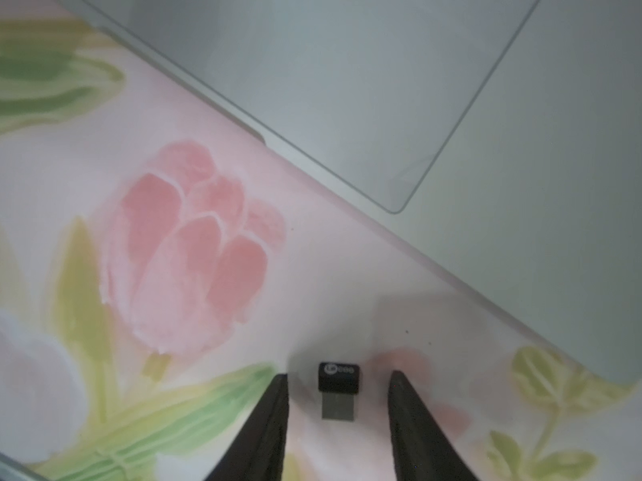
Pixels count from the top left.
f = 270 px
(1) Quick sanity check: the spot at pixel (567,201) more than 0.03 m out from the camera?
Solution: yes
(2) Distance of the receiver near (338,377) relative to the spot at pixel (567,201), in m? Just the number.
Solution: 0.087
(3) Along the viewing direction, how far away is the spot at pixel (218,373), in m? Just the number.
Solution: 0.106
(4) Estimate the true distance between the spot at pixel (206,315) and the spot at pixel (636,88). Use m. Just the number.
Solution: 0.141
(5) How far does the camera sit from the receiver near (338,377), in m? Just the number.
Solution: 0.095
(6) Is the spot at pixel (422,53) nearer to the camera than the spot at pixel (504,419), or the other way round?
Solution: spot at pixel (422,53)
